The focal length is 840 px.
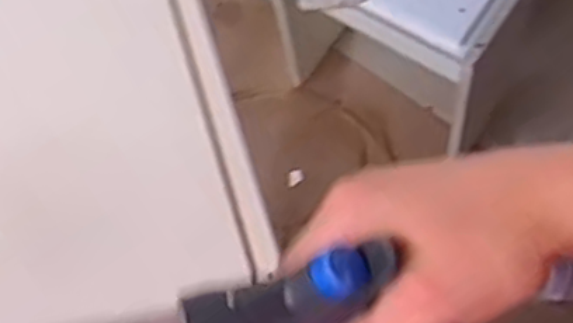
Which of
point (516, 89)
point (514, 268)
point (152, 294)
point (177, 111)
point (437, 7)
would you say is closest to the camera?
point (514, 268)

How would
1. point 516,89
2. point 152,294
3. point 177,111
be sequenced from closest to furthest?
point 152,294
point 177,111
point 516,89

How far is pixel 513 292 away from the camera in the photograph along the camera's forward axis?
30.1 cm

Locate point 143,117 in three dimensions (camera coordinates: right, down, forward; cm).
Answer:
(-8.5, -2.7, 50.8)

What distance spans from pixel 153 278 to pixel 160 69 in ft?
0.44

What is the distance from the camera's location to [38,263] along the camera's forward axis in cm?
45.0

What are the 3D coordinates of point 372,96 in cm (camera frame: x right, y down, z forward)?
(18.9, -14.3, 182.1)

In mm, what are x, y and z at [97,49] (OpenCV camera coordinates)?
(-114, -68, 513)

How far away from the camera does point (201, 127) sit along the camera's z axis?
51.2 cm

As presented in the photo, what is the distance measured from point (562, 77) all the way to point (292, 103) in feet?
1.72

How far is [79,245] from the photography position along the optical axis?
18.23 inches

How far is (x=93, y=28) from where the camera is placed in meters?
0.51

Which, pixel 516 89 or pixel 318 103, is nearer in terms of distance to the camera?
pixel 516 89

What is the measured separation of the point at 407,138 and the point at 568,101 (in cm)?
41.4

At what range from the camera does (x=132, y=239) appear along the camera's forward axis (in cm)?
47.3

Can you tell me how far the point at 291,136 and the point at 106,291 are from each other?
124.9 cm

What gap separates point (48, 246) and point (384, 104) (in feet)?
4.63

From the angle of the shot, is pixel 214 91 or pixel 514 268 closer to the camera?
pixel 514 268

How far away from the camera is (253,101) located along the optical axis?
1.72m

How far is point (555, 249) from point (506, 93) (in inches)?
52.49

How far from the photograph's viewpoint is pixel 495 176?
31.9 cm

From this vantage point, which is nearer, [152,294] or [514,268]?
[514,268]

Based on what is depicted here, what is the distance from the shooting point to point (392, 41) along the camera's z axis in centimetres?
134.9
